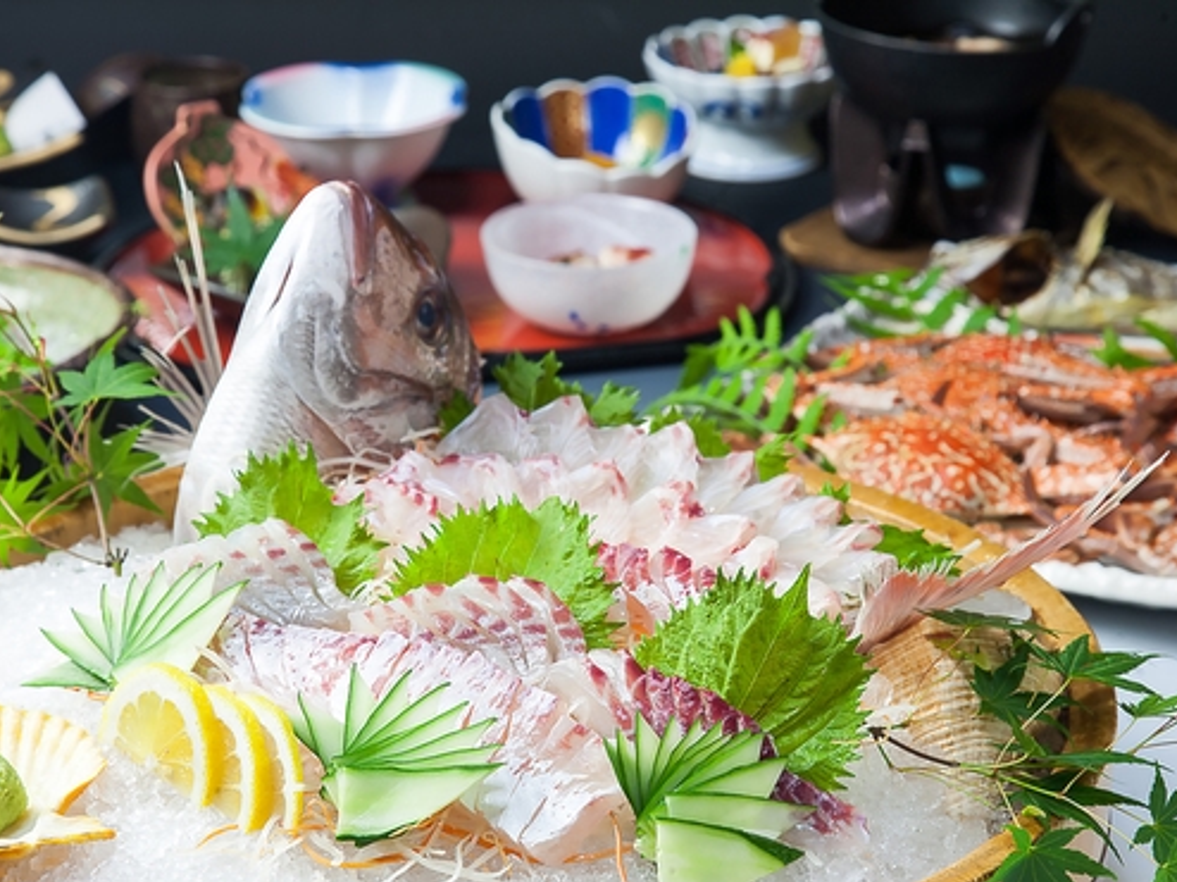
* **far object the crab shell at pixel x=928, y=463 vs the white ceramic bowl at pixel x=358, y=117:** the white ceramic bowl
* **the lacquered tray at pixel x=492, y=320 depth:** 152.5 centimeters
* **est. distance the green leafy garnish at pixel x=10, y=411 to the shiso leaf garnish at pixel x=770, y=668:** 35.8 centimeters
